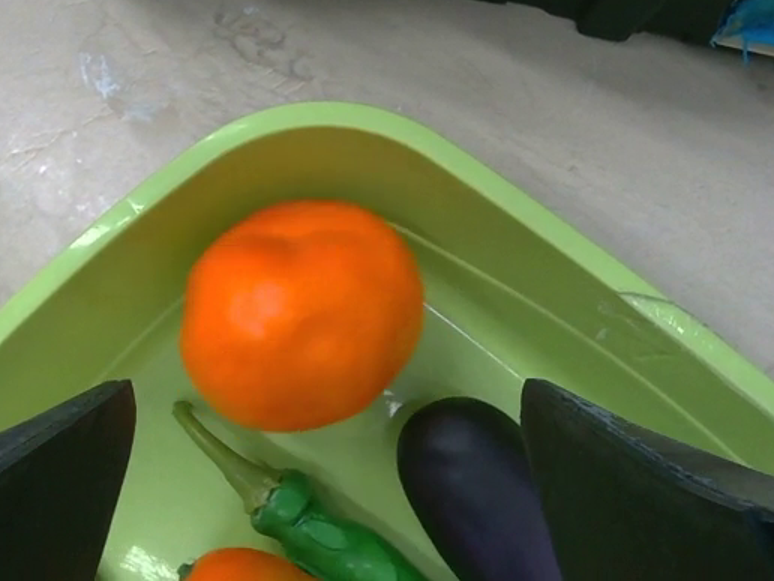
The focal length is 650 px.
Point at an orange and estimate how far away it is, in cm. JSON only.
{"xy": [303, 281], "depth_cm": 18.5}
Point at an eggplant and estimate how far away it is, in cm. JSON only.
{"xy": [471, 491], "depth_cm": 20.9}
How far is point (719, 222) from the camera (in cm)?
26.8
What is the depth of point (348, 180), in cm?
22.4
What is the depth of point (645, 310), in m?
0.182
